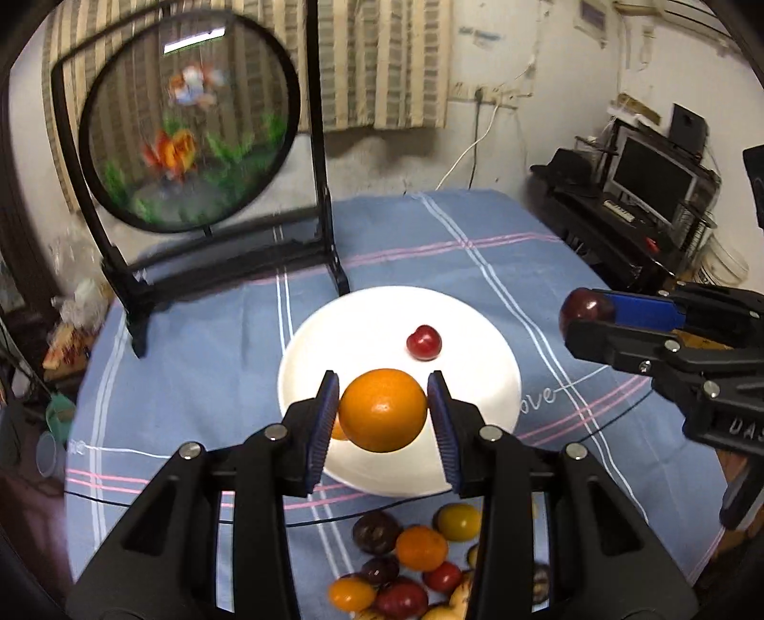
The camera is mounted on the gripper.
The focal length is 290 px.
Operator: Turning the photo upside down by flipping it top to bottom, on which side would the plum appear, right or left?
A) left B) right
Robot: B)
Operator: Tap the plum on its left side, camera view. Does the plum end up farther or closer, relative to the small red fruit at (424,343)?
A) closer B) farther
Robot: B)
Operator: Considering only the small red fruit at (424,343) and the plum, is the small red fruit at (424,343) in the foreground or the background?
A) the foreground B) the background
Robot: B)
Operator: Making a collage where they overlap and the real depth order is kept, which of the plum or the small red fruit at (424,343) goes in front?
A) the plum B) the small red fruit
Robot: A)
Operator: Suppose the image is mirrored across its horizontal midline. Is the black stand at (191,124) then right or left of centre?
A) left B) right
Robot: A)
